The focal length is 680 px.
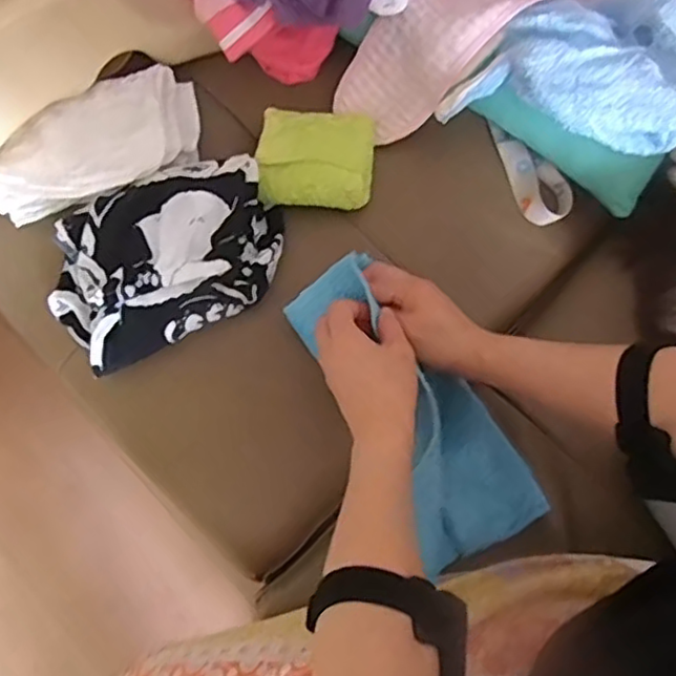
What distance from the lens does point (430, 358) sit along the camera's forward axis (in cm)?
52.9

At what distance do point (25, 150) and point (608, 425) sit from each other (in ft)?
1.737

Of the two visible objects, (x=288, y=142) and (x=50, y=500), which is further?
(x=50, y=500)

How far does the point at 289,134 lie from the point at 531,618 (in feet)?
1.392

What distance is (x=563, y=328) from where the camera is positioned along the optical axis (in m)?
0.653

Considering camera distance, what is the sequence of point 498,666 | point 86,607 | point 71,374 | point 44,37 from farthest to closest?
point 86,607, point 71,374, point 44,37, point 498,666

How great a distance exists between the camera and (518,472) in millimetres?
563

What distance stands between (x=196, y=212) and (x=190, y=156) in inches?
3.30

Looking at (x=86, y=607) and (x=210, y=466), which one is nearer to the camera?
(x=210, y=466)

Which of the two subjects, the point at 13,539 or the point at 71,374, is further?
the point at 13,539

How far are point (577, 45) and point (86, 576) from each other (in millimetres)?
876

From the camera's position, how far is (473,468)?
0.571 m

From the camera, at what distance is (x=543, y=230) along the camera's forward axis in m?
0.628

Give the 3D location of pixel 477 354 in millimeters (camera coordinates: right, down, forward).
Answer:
(105, 12, 512)

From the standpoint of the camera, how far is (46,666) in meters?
0.899

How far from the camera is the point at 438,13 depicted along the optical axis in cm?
58.4

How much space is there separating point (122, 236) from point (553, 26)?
391 mm

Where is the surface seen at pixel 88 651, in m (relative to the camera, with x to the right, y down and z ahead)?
(-0.335, 0.421, 0.913)

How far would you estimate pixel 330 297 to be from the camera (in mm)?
553

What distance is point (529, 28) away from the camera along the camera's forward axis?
560mm

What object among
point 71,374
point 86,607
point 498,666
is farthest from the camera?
point 86,607

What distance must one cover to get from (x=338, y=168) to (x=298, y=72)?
0.425 feet

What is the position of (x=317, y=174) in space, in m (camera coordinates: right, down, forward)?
(-0.018, -0.140, 0.582)
